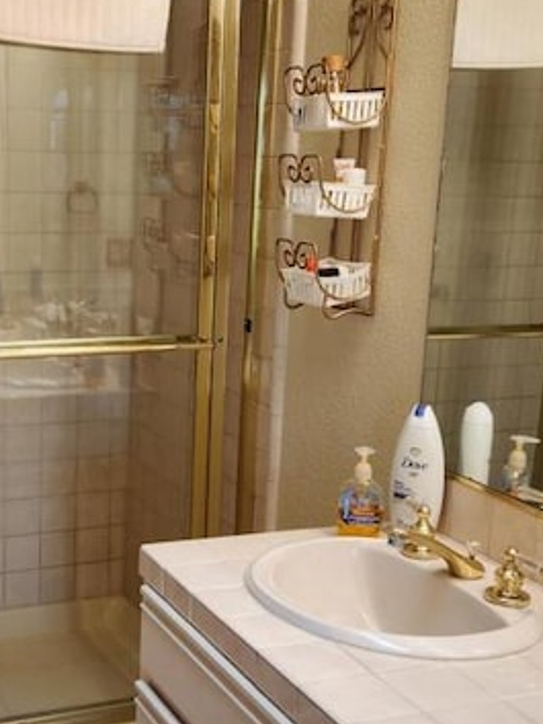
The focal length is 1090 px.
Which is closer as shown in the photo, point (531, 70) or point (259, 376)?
point (531, 70)

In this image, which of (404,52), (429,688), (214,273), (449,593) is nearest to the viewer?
(429,688)

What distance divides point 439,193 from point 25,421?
114 centimetres

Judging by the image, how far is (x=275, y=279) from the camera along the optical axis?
8.30 feet

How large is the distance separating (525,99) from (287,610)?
944 mm

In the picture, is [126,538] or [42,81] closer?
[42,81]

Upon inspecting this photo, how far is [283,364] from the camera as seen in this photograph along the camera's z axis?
253 cm

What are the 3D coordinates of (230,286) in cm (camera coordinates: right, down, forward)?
(-10, -18, 265)

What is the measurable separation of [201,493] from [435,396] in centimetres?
80

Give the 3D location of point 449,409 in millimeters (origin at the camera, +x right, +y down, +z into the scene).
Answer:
(322, 88, 2059)

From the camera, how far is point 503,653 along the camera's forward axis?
1526 millimetres

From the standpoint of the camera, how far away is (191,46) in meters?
2.46

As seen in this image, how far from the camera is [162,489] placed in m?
2.72

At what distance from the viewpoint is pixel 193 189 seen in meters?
2.55

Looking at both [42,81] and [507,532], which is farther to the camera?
[42,81]

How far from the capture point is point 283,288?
7.92 feet

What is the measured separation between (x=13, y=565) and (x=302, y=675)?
1.41m

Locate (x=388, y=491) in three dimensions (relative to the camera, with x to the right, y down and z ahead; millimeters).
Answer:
(228, 258, 2217)

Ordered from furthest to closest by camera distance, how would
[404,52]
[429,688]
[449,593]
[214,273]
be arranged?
[214,273]
[404,52]
[449,593]
[429,688]

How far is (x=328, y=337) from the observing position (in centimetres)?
237

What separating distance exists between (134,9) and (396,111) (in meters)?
0.59

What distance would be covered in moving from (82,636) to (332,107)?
4.92 feet

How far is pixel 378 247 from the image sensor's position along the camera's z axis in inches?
85.4
